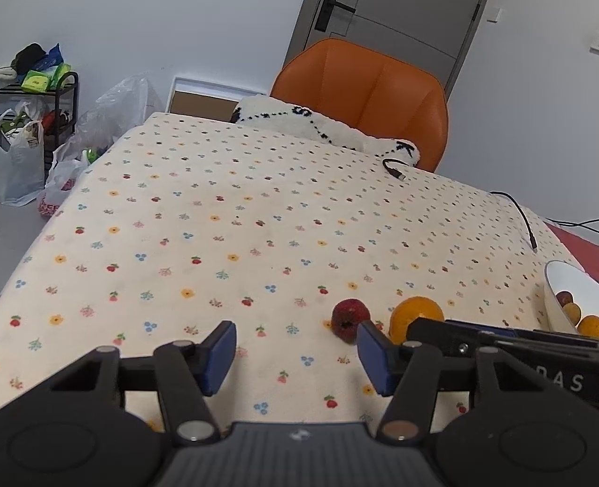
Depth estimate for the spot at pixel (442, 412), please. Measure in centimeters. around 18.1 cm
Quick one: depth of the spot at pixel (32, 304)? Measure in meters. around 0.155 m
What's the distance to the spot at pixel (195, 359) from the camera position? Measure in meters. around 0.104 m
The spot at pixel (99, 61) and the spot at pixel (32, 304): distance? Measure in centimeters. around 169.7 cm
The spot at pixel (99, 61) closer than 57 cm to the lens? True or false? false
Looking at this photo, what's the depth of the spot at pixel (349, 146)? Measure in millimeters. around 840 mm
